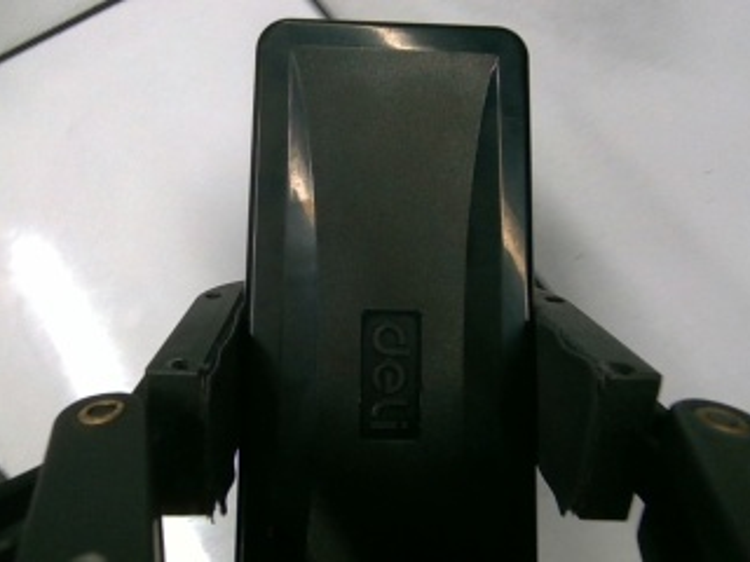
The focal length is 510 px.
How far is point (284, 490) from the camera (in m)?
0.072
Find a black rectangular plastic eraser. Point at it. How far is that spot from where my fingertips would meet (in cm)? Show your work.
Where the fingertips would meet: at (365, 310), depth ≈ 11.2 cm
Black rectangular plastic eraser: at (385, 453), depth ≈ 7.2 cm
Ahead = object depth - fingertip depth = 7.2 - 11.2 = -4.0 cm
Right of the fingertips ≈ 0.0 cm
Down from the fingertips ≈ 1.8 cm
Straight-line distance = sqrt(ahead^2 + right^2 + down^2) = sqrt((-4.0)^2 + 0.0^2 + 1.8^2) = 4.4 cm
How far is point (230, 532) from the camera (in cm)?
12.9
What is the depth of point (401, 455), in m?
0.072
